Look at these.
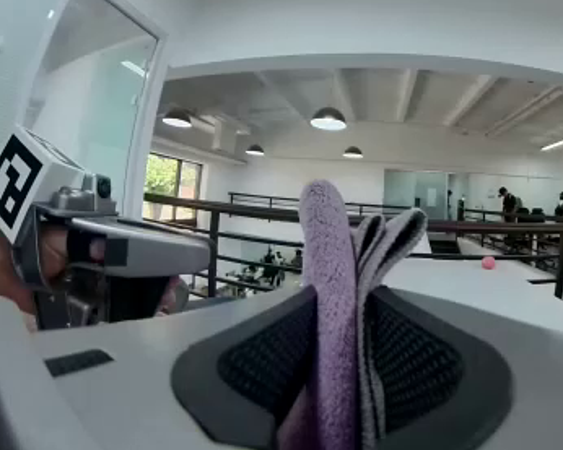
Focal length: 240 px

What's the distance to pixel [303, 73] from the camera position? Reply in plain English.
The distance between the lens and pixel [303, 73] is 14.3 feet.
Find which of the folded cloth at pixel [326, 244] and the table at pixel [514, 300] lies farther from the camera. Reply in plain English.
When the folded cloth at pixel [326, 244] and the table at pixel [514, 300] are compared by camera distance, the farther is the table.
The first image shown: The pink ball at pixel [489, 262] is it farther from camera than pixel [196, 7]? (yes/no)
No.
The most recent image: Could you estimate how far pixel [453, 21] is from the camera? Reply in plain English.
Along the camera's viewing axis, pixel [453, 21] is 3.8 feet out.
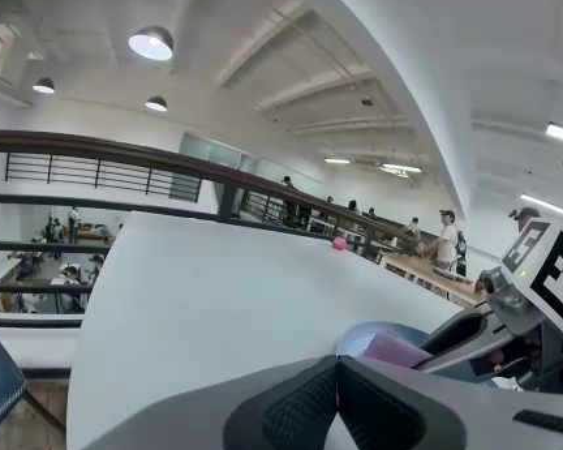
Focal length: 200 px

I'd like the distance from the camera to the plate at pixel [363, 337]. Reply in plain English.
In camera coordinates, the plate at pixel [363, 337] has a depth of 0.8 feet.
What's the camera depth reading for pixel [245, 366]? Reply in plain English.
Pixel [245, 366] has a depth from the camera of 0.6 feet.
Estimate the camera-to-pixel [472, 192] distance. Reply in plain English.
Pixel [472, 192] appears at a camera distance of 12.1 feet.
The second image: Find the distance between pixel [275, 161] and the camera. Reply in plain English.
In camera coordinates, pixel [275, 161] has a depth of 23.3 feet.
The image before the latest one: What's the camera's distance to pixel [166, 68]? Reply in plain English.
Looking through the camera, pixel [166, 68] is about 6.7 feet away.
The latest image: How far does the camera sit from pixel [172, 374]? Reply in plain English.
From where the picture was taken, pixel [172, 374] is about 0.5 feet away.
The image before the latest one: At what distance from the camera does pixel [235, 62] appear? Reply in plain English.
Pixel [235, 62] sits 6.2 feet from the camera.
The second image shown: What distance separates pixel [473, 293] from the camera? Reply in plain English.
The range from the camera to pixel [473, 293] is 3.4 feet.
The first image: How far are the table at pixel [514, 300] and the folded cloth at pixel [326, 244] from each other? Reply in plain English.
The vector from the table at pixel [514, 300] to the folded cloth at pixel [326, 244] has a length of 3.4 feet.
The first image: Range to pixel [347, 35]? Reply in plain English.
The camera sees pixel [347, 35] at a depth of 4.8 feet.
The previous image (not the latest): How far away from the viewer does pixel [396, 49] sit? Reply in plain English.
Relative to the camera, pixel [396, 49] sits at a depth of 4.4 feet.
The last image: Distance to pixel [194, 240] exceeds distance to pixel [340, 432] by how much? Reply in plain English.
Depth-wise, pixel [194, 240] exceeds pixel [340, 432] by 1.5 feet.
